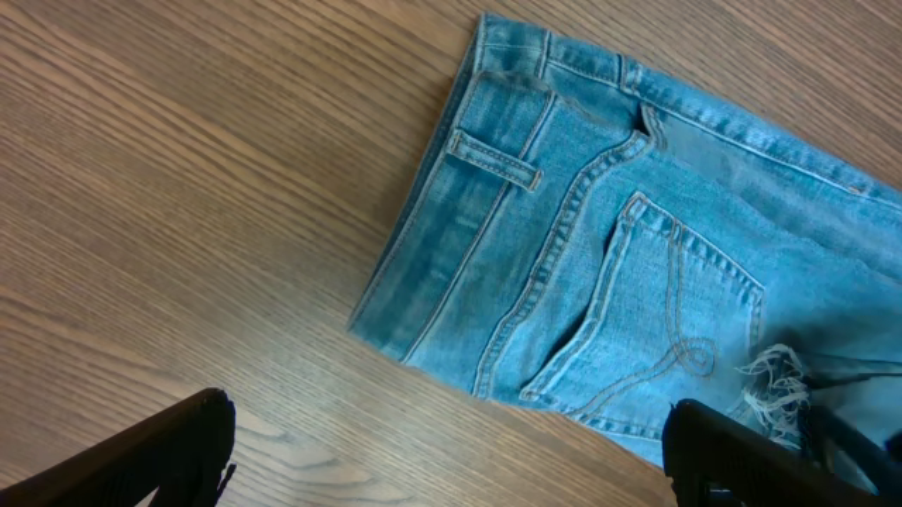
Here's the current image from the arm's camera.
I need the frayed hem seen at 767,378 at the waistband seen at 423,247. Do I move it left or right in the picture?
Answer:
left
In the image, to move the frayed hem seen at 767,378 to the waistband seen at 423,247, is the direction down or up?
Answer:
up
